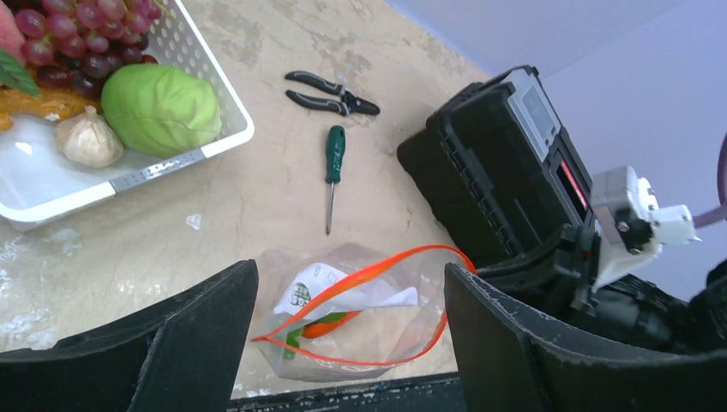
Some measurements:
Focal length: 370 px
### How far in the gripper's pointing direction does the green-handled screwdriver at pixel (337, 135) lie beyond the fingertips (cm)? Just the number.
35.2

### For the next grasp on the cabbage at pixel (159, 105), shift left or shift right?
left

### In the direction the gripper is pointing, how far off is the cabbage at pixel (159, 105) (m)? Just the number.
0.191

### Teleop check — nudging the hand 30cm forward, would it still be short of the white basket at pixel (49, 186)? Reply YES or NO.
NO

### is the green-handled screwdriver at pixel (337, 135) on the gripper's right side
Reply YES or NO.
NO

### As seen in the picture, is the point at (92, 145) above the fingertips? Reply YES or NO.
YES

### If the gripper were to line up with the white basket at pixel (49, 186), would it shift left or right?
left

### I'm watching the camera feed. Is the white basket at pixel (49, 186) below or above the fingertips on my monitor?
above

